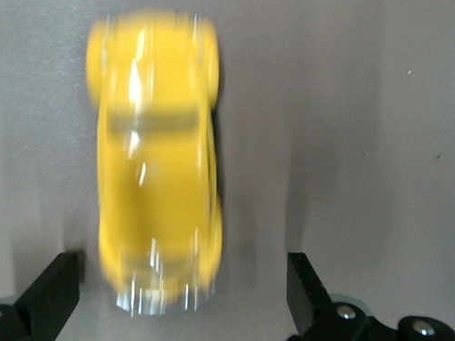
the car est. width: 4 cm.
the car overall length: 12 cm.
